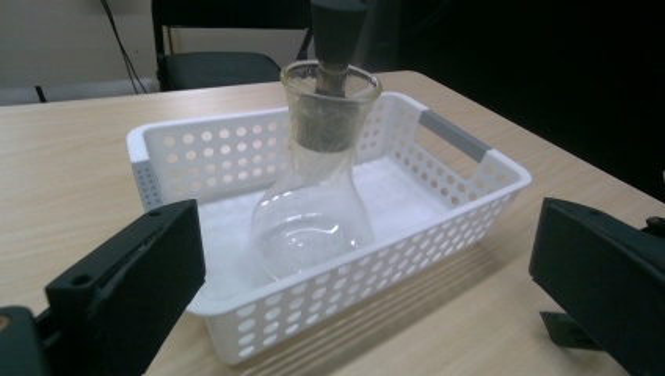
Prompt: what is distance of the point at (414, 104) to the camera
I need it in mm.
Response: About 350 mm.

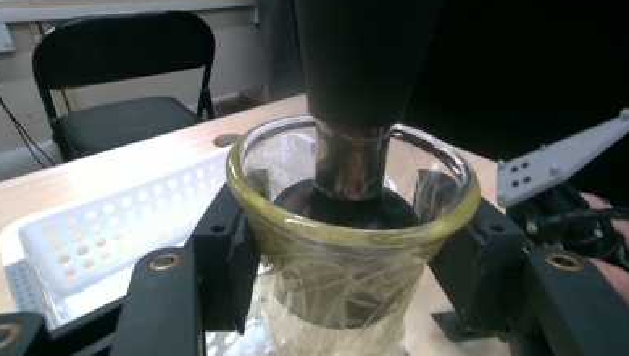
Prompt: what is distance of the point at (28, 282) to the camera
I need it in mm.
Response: About 204 mm.

